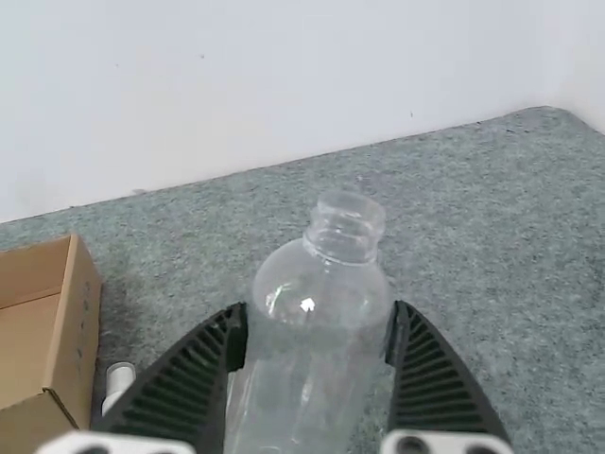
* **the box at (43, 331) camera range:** 32.7 cm.
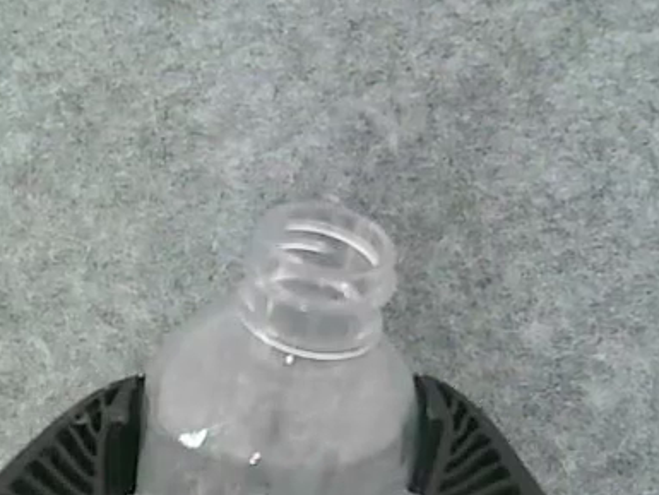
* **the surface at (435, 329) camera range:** 23.9 cm.
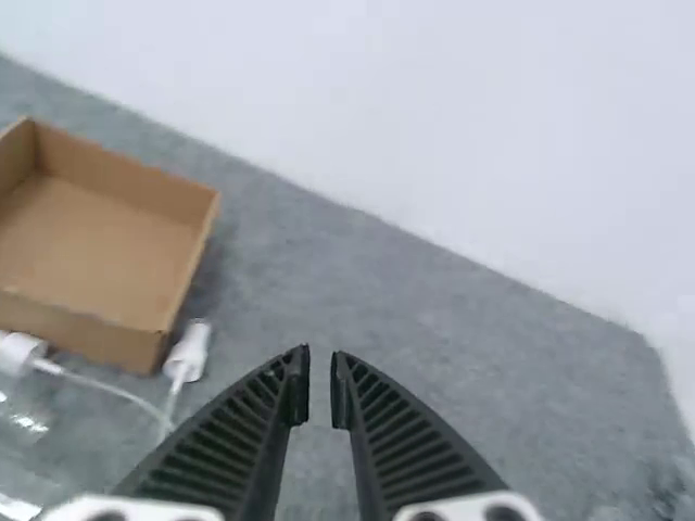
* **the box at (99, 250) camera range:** 38.3 cm.
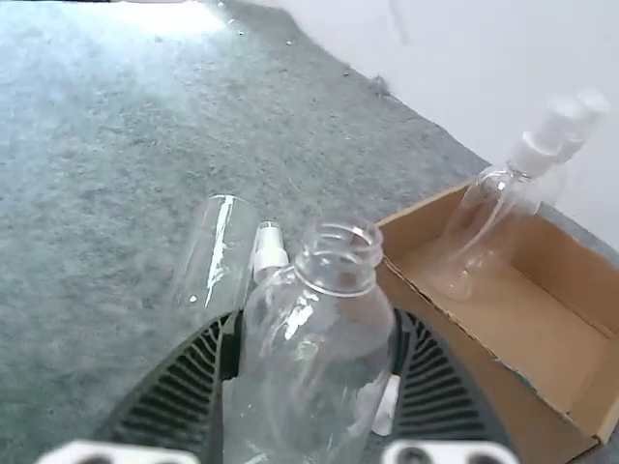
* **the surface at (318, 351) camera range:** 11.6 cm.
